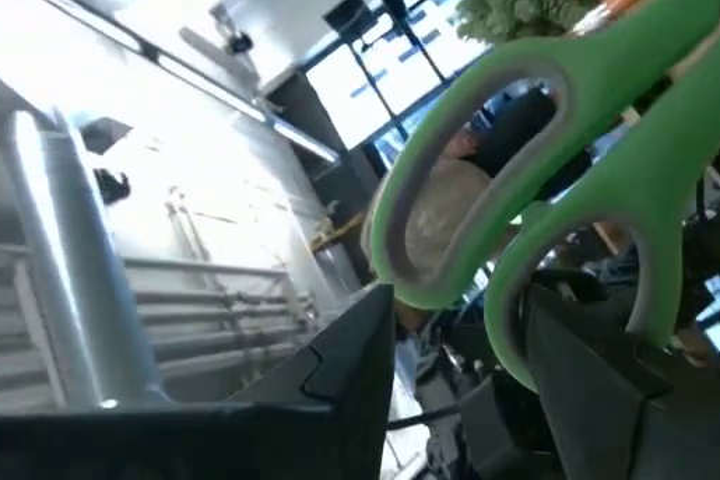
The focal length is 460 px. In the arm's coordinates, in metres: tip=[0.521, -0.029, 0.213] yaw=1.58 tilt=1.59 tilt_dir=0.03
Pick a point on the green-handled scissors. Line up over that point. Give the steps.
Green-handled scissors: pixel (606, 83)
Going straight down, the gripper lands: right of the image
Error right in the image: about -0.026 m
Error up in the image: about -0.006 m
Image right, in the arm's axes = (cos(yaw), sin(yaw)) = (cos(1.58), sin(1.58)) = (-0.009, 1.000)
Image up, in the arm's axes = (-sin(yaw), cos(yaw)) = (-1.000, -0.009)
Move = error right * image right + error up * image up = -0.026 * (-0.009, 1.000) + (-0.006) * (-1.000, -0.009) = (0.006, -0.026) m
New position = tip + move = (0.521, -0.029) + (0.006, -0.026) = (0.527, -0.055) m
Distance to move = sqrt(0.006^2 + (-0.026)^2) = 0.027 m
Lined up before the move (within 0.02 m)? 0.027 >= 0.02, so no
